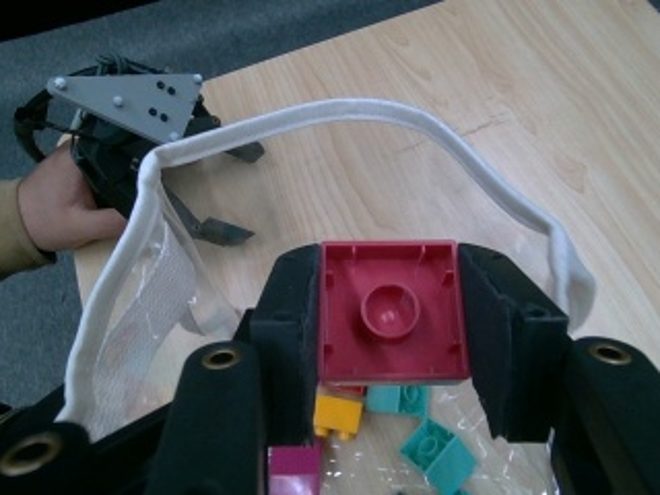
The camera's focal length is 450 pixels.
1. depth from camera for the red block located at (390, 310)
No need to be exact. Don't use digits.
Nine centimetres.
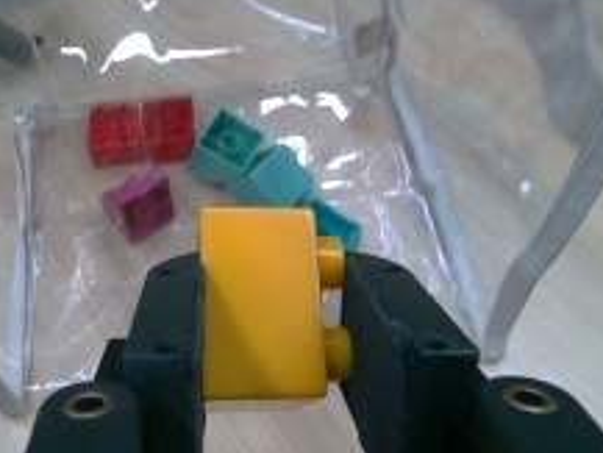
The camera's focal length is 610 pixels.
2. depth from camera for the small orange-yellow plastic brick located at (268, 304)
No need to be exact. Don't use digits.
Ten centimetres.
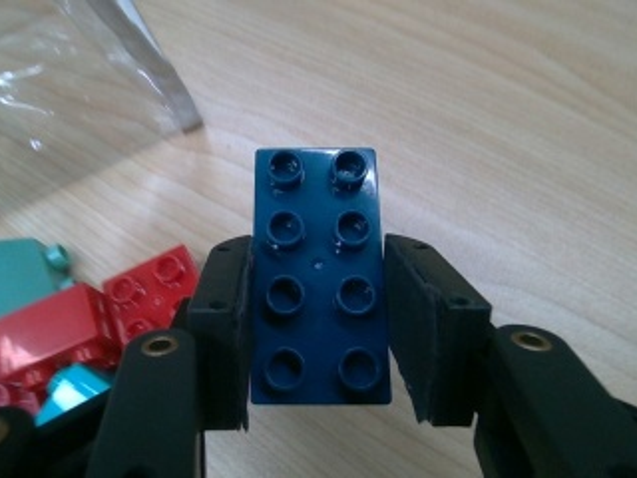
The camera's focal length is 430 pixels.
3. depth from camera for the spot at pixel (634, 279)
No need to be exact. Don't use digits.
Sixteen centimetres.
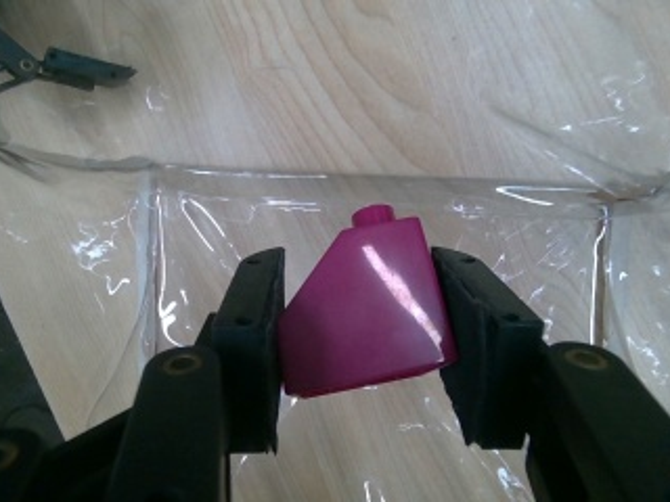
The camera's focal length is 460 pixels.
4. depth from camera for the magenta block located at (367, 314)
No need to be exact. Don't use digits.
Nine centimetres.
